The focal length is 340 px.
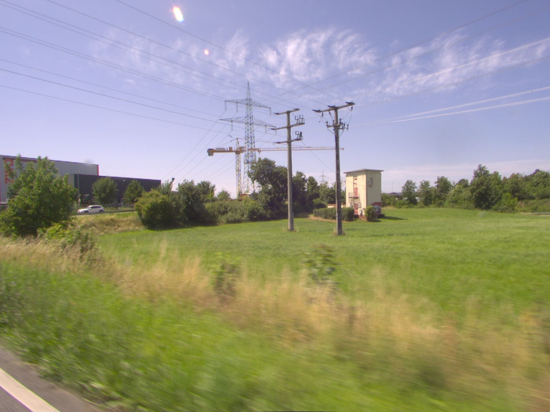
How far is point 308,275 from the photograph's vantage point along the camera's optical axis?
1499cm

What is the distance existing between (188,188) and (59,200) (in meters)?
25.9

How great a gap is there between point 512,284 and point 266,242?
1950 centimetres

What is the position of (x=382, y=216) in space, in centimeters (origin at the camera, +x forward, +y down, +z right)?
(7264, 229, 2360)

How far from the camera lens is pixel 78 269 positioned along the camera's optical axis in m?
8.00

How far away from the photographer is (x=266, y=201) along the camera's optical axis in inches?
3131

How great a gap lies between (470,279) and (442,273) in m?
1.16

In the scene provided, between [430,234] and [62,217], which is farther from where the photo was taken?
[62,217]

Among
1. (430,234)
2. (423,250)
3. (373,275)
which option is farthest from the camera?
(430,234)

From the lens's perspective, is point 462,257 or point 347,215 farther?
point 347,215

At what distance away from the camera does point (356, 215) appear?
73.3 meters

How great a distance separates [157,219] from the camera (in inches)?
2322

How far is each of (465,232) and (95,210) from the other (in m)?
61.1

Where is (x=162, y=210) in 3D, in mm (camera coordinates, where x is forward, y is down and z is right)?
(58627, 782, -18961)

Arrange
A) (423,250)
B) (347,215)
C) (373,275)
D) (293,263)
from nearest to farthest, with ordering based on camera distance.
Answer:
(373,275)
(293,263)
(423,250)
(347,215)

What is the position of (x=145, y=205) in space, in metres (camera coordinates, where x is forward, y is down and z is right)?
(56.65, 0.00, -21.05)

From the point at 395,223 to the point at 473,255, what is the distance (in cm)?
4100

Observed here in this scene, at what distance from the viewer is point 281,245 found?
26.3 metres

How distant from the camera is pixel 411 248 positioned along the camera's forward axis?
74.3 ft

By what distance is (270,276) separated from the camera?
14.4m

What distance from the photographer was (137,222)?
57456 mm

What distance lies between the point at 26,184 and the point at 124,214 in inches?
707
